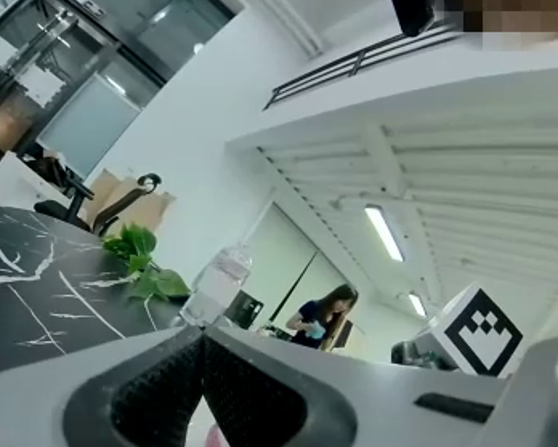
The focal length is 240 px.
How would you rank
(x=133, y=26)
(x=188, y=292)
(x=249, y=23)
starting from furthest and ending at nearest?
(x=249, y=23), (x=133, y=26), (x=188, y=292)

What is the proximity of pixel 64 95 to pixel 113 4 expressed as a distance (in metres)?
1.708

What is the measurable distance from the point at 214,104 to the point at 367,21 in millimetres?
2778

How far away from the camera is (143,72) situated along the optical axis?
8.957ft

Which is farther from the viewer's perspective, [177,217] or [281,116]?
[177,217]

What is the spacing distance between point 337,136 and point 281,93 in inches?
63.50

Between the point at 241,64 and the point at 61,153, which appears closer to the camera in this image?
the point at 61,153

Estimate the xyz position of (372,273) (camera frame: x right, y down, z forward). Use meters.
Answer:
(2.170, 1.125, 5.695)

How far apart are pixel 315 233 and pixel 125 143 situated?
366.0cm

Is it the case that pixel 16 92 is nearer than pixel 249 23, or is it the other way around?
pixel 16 92

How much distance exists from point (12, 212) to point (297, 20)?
471.4 centimetres

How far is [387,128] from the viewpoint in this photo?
2.199 meters

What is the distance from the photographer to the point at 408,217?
119.99 inches

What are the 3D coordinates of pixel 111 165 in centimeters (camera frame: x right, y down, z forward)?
(-197.9, -70.6, 238.7)

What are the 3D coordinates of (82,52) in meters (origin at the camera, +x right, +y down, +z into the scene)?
(-2.477, -2.386, 2.086)

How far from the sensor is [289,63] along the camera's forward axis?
397.3 centimetres

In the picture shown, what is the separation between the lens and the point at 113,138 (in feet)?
8.530

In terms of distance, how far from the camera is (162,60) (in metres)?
2.855

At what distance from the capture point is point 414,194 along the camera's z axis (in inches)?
107.26

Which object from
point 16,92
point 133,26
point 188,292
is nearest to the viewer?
point 188,292

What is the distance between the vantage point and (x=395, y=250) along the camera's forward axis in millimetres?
3300

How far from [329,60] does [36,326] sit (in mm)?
4424

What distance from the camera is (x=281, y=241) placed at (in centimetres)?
447.9
